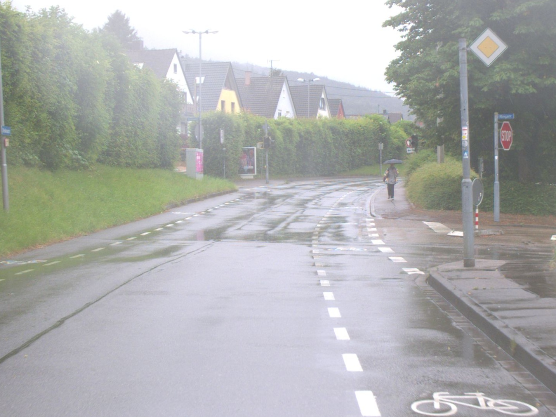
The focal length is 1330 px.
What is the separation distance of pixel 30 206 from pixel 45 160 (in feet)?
35.4

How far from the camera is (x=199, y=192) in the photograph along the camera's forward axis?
175 feet

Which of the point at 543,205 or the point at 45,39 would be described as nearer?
the point at 45,39

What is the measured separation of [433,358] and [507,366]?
0.67 meters

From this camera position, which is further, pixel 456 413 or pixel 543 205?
pixel 543 205

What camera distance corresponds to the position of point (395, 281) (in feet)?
59.9

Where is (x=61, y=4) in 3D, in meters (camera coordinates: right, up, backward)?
(-7.82, 7.33, -47.90)

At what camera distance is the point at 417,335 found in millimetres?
12647

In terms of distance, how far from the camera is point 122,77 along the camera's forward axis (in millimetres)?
53426

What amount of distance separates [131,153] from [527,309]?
43.1 m

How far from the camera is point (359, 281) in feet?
59.2

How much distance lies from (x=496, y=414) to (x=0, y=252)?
56.7ft

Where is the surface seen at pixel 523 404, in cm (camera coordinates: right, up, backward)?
(161, -128, -874)

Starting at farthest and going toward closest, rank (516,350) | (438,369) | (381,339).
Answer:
(381,339), (516,350), (438,369)

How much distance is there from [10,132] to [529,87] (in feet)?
51.6

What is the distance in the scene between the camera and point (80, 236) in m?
30.2

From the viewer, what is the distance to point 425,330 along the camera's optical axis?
12805 millimetres

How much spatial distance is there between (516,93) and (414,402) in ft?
129

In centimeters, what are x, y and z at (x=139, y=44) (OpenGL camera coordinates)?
(-563, 666, -5409)

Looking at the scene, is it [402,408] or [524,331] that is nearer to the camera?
[402,408]

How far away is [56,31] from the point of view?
132 feet

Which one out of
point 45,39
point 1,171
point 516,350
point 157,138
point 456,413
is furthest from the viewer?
point 157,138

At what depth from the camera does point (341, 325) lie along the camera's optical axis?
1328 centimetres
